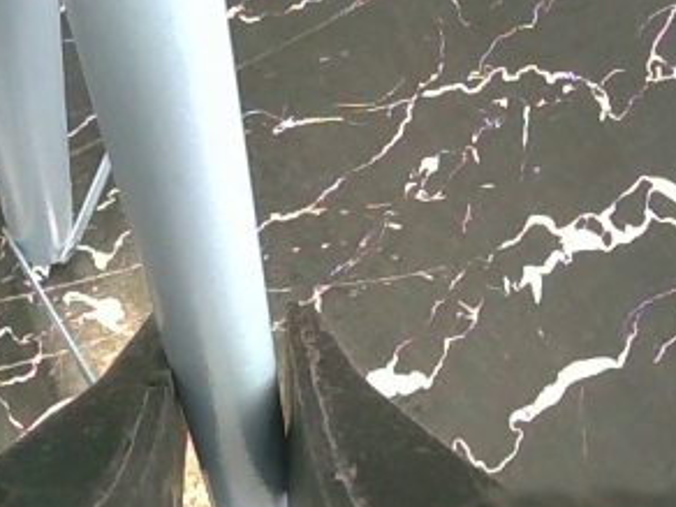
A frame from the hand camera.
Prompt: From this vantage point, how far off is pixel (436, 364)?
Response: ~0.328 m

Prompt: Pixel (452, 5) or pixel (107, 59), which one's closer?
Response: Pixel (107, 59)

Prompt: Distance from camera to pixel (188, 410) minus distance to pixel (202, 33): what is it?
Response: ~0.032 m

